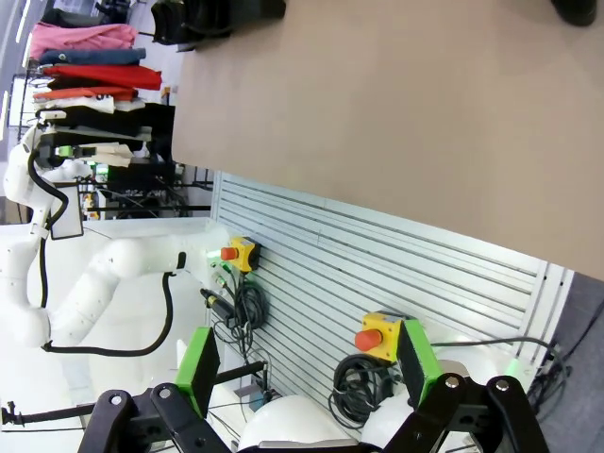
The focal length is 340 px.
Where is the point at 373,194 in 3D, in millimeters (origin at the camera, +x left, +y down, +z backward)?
(-106, -57, -512)

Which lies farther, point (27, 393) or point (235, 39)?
point (27, 393)

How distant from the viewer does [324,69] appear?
56.5cm

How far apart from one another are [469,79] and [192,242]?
33.35 inches

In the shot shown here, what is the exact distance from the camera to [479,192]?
0.390m

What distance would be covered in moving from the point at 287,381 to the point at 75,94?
1843 millimetres

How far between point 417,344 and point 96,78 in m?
2.116

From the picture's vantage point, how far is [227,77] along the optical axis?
0.801 metres

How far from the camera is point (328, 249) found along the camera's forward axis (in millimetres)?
774

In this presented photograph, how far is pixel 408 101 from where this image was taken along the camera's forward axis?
454 millimetres

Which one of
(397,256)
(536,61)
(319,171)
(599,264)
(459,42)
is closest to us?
(599,264)

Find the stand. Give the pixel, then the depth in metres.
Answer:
(216, 14), 0.669 metres

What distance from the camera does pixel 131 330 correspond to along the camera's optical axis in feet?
6.404

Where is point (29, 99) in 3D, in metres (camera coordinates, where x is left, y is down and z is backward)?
(1.668, -0.811, -1.499)

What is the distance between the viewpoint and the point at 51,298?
1.563m

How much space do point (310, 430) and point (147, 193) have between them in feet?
11.121

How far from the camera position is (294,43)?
0.615m

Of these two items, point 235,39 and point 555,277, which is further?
point 235,39
